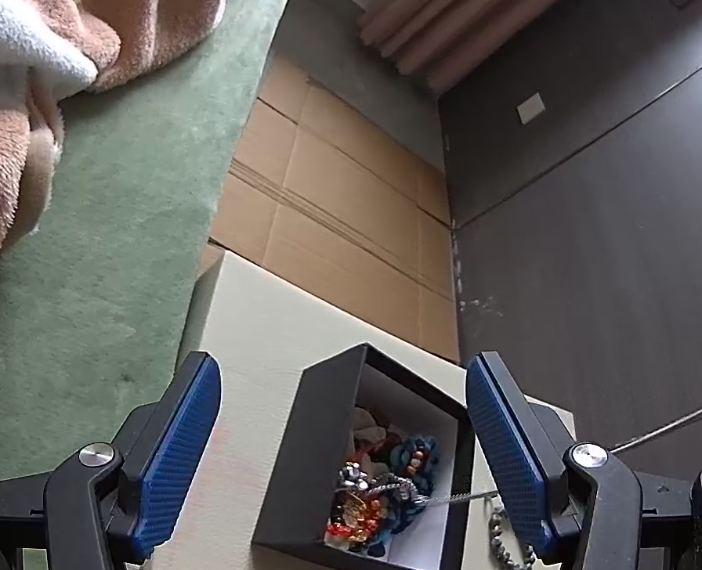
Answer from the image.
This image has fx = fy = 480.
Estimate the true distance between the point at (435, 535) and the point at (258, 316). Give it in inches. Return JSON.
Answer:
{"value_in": 6.8}
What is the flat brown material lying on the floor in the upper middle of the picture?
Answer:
It is a flattened piece of cardboard with visible fold lines.
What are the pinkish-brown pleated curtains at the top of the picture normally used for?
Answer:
Covering a window
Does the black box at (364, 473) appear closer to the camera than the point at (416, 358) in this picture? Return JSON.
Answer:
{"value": true}
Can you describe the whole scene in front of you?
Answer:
Your two blue-padded gripper fingers point towards a pale surface holding an open container of colourful beaded jewellery. Beyond it, flattened cardboard lies on the floor between a green area with a fluffy pink and white fabric on the left and a dark panelled surface on the right. Part of a pinkish-brown curtain hangs at the top.
